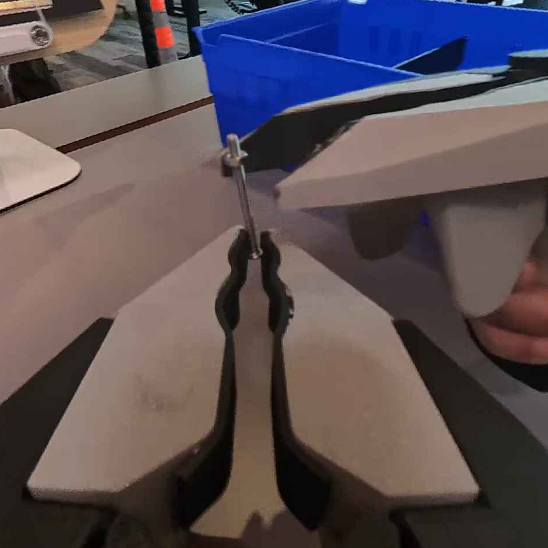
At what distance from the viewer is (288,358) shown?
87 millimetres

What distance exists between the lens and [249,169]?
5.34 inches

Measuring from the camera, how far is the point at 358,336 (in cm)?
9.2

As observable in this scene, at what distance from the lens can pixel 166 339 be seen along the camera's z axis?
90 millimetres

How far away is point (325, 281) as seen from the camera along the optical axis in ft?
0.35

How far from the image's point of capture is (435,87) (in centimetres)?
14.8

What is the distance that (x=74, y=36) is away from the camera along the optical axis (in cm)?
32.7

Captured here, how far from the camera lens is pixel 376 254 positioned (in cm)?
17.4
